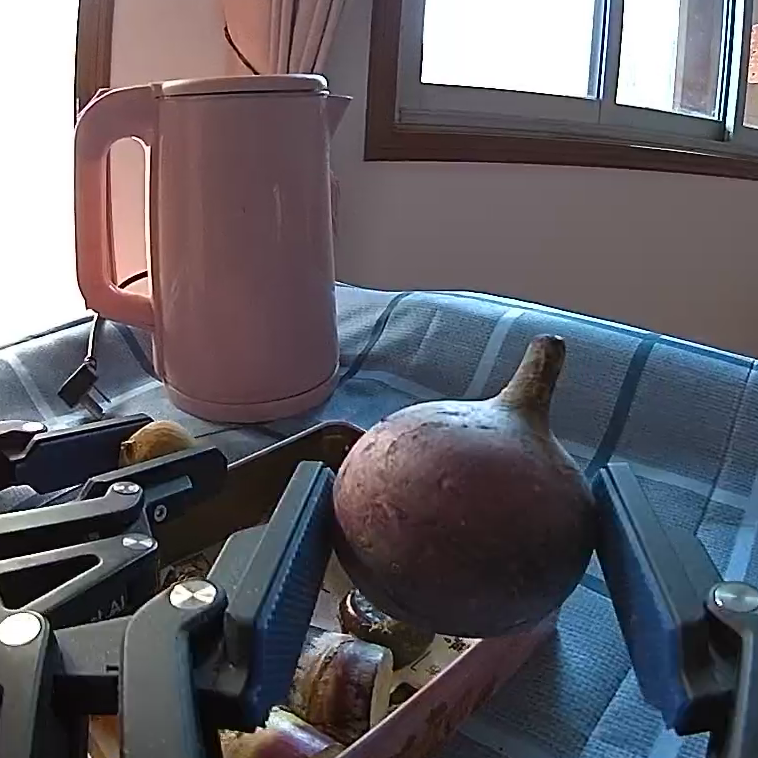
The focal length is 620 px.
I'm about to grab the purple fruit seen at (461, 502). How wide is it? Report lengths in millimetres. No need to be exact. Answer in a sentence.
Measured across, the purple fruit seen at (461, 502) comes to 43 mm.
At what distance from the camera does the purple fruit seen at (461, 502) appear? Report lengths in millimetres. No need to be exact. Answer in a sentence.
The z-distance from the camera to the purple fruit seen at (461, 502) is 93 mm.
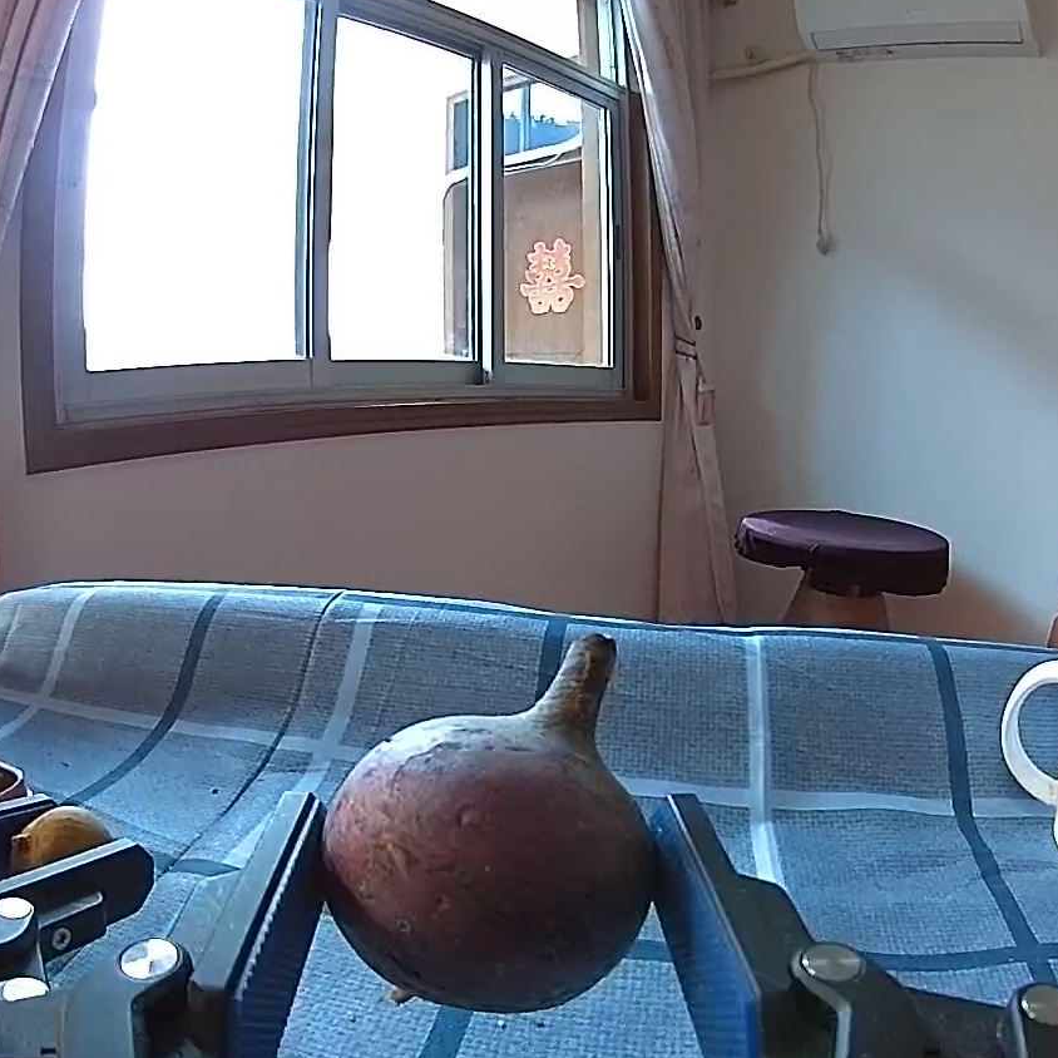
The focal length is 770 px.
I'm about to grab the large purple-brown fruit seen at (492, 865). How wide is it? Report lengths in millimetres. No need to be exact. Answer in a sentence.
Measured across, the large purple-brown fruit seen at (492, 865) comes to 44 mm.
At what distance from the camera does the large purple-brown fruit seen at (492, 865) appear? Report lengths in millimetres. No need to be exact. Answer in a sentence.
The z-distance from the camera to the large purple-brown fruit seen at (492, 865) is 93 mm.
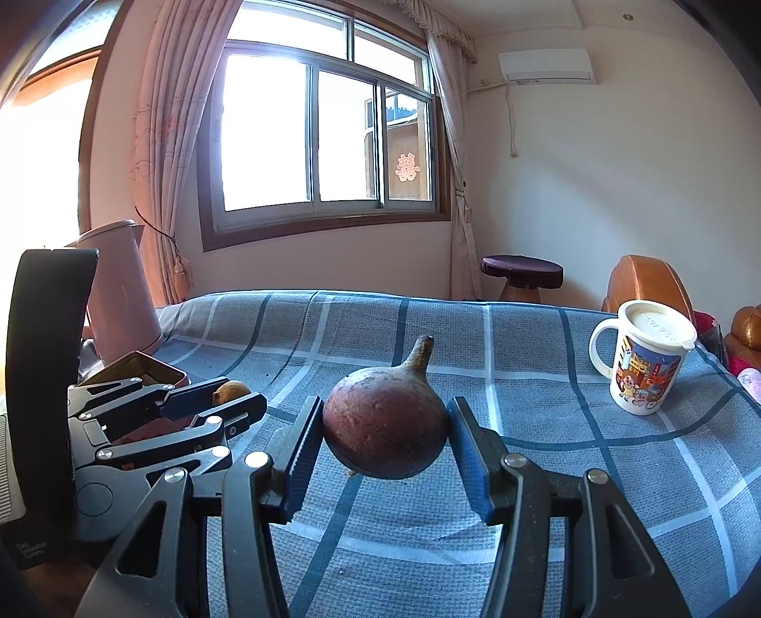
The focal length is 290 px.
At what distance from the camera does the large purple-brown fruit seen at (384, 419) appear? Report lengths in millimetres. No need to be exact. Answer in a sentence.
The z-distance from the camera to the large purple-brown fruit seen at (384, 419) is 93 mm.
